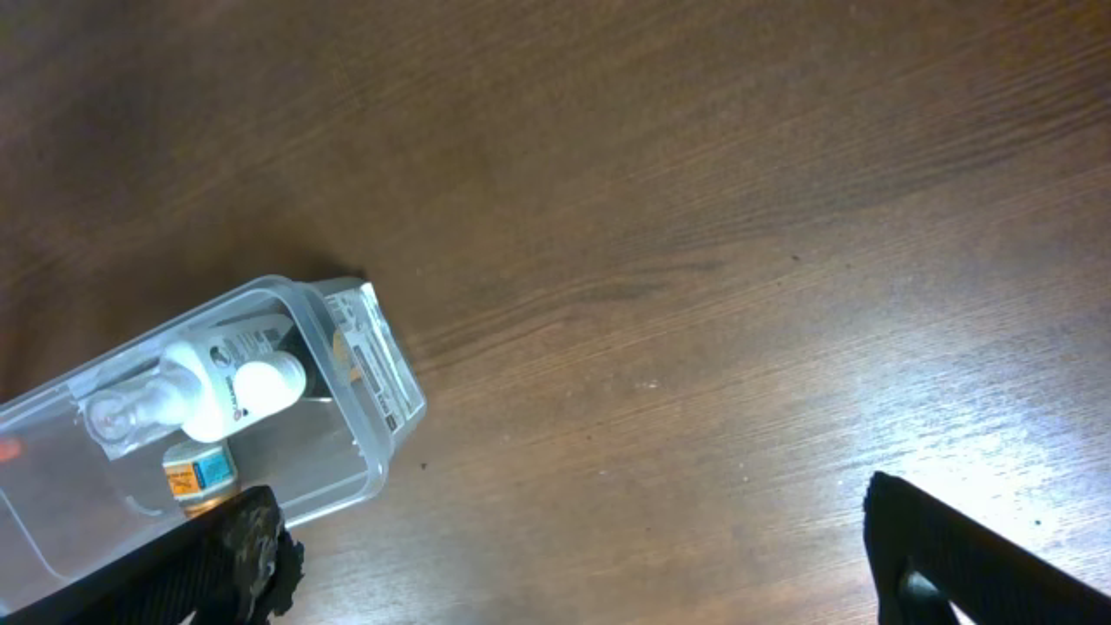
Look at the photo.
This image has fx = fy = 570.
### Out of the white bottle and the container at (87, 504), which is closer in?
A: the white bottle
B: the container
A

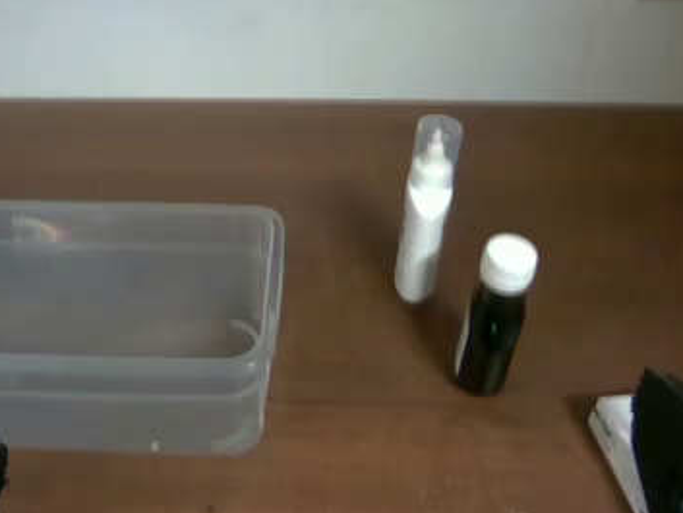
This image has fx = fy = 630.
### Out of the container at (88, 304) and the white cap at (509, 254), which is closer in?
A: the white cap
B: the container
A

